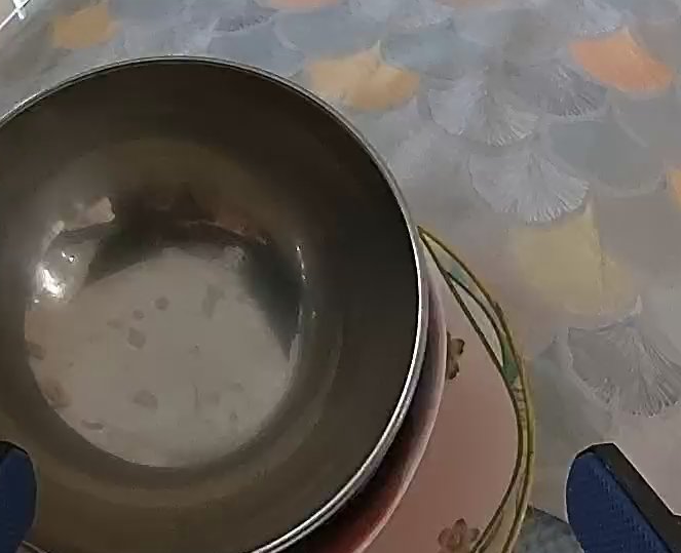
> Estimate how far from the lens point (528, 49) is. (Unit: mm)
335 millimeters.
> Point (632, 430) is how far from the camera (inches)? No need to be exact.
10 inches.
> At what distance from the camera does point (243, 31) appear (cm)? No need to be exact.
36 centimeters.
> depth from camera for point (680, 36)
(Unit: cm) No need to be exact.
34 centimeters.
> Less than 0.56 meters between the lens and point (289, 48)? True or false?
True.
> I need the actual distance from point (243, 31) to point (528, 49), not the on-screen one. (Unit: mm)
170 millimeters.
